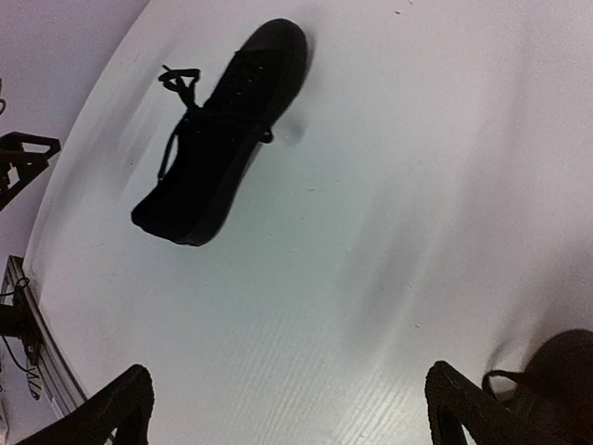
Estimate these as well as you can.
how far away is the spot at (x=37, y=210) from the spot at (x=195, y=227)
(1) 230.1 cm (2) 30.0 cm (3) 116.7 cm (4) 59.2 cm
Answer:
4
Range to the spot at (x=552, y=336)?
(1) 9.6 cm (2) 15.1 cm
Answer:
2
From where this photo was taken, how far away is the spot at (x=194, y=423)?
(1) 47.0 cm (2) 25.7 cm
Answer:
2
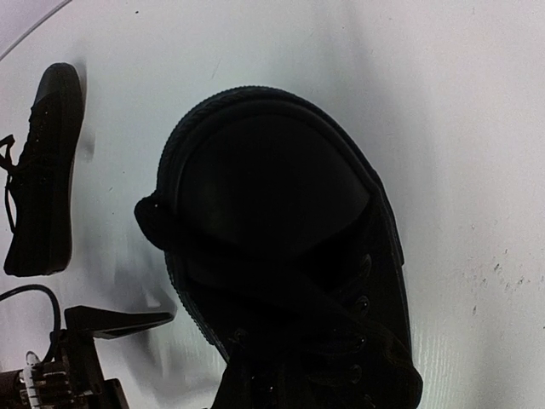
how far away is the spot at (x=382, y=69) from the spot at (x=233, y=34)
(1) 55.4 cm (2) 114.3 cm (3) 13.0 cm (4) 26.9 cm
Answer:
3
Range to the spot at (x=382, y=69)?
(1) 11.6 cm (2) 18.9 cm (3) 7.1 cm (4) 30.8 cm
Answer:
2
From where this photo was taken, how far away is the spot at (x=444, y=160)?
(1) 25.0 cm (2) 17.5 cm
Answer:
2
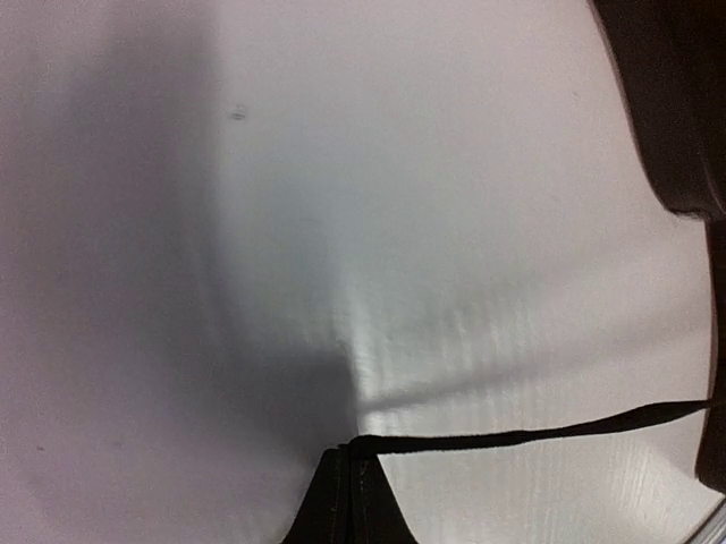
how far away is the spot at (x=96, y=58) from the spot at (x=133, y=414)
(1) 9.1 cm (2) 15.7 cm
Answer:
1
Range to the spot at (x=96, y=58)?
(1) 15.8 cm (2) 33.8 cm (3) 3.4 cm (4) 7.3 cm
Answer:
4
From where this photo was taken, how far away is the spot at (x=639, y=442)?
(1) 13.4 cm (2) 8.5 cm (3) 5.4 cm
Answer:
1
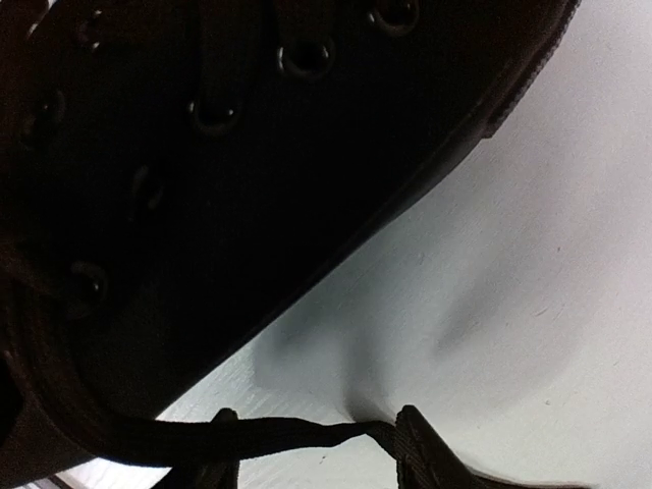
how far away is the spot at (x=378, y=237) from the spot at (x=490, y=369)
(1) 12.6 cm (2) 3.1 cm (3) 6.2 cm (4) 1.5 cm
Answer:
3
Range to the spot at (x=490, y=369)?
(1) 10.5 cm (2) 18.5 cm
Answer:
1
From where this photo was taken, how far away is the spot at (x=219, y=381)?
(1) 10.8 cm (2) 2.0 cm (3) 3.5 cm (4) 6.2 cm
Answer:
1
